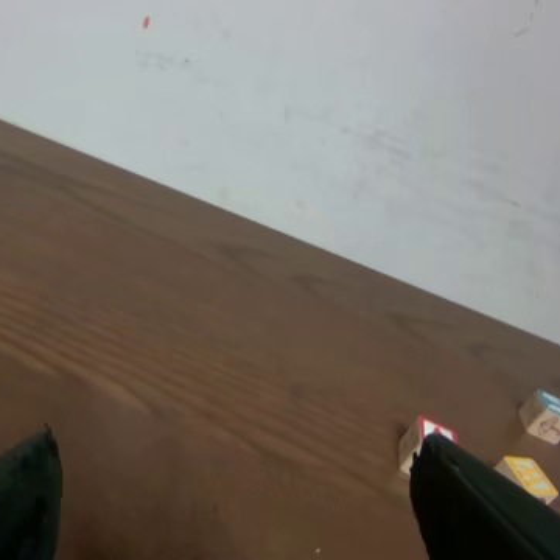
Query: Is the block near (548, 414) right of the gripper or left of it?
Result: right
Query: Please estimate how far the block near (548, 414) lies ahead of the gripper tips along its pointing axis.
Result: 26.9 centimeters
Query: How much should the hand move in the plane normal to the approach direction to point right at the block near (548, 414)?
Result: right by 26.8 centimeters and down by 22.2 centimeters
